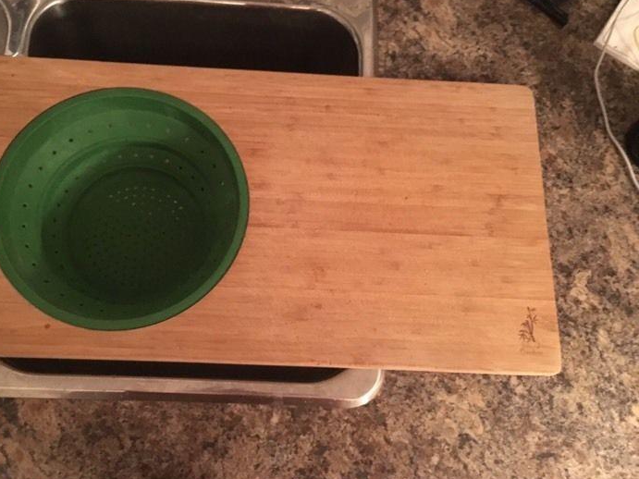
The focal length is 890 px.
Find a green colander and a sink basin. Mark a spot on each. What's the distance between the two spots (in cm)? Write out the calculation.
Green colander: pixel (116, 208), depth ≈ 95.2 cm
Sink basin: pixel (190, 48), depth ≈ 104.3 cm
Difference across the image ≈ 20.1 cm
Depth difference = 104.3 - 95.2 = 9.1 cm
Total distance = sqrt(difference across the image^2 + depth difference^2) = sqrt(20.1^2 + 9.1^2) = 22.1 cm
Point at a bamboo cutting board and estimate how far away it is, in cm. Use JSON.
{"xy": [318, 233], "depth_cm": 83.3}
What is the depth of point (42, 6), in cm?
97.4
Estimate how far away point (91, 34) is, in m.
1.018
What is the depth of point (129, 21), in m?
1.009
